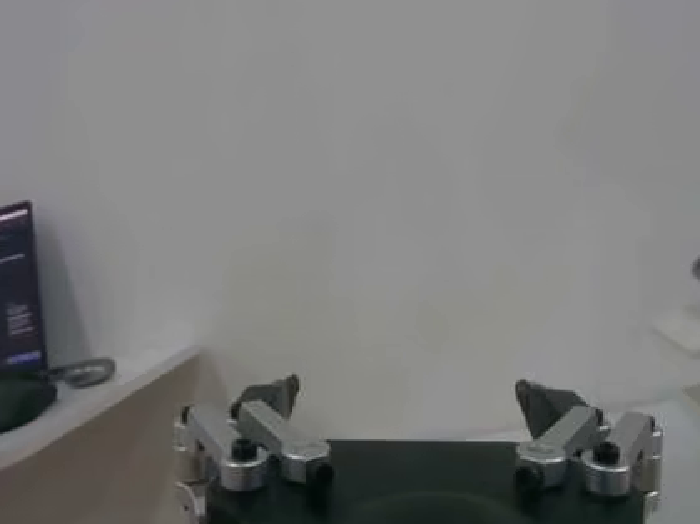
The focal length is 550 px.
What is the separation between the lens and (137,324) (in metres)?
0.87

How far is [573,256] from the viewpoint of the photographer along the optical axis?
69.1 centimetres

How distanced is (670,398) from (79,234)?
2.894ft

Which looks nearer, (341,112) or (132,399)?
(341,112)

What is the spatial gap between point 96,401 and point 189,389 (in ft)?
0.78

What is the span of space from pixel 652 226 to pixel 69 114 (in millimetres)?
847

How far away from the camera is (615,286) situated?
68.3cm

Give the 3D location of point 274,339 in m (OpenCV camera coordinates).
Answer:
(-0.108, 0.113, 0.814)

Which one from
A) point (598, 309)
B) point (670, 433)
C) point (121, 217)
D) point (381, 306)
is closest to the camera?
point (670, 433)

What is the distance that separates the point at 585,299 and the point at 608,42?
0.32 metres

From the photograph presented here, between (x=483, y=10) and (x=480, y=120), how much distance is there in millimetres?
138

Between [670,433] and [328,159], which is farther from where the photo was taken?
[328,159]

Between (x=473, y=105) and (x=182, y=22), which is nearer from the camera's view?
(x=473, y=105)

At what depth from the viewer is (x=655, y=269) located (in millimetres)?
668

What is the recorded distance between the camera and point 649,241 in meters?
0.67

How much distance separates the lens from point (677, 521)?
1.532 ft

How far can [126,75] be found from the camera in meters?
0.83

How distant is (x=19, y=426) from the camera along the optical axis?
0.58 meters

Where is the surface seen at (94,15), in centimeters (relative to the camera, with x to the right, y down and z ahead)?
(-37.5, -36.3, 82.7)

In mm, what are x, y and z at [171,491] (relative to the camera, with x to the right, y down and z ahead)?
(-283, 365, 897)

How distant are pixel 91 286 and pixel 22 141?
9.83 inches

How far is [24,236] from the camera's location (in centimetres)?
87.6

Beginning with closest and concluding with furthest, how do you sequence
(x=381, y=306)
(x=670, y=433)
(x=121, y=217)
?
(x=670, y=433) < (x=381, y=306) < (x=121, y=217)
